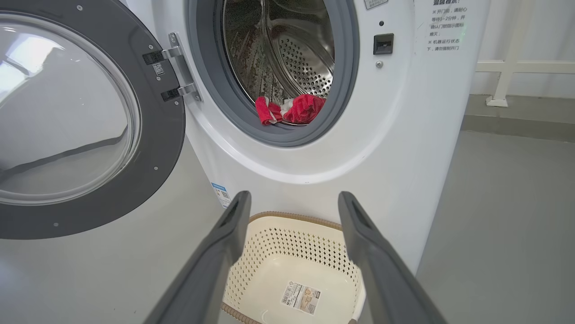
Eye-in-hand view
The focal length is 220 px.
How far away from the viewer does the white rail at pixel 517,67 sit (m)?
0.82

Given the white washing machine at pixel 404,134 and the cream basket at pixel 291,266, return the one farther from the camera.
cream basket

Estimate the distance from the camera to pixel 302,253. Report lengths in m.
0.56

Estimate depth: pixel 392,91. Report lengths in m.
0.28

which is nearer, pixel 462,46 or pixel 261,276
pixel 462,46

how far away is pixel 485,281 from the camera in this shot
Report lengths in m.
0.45

Tell me how far it is between the cream basket at pixel 291,266 and the white washing machine at pixel 404,134. Report lengths in m.
0.42

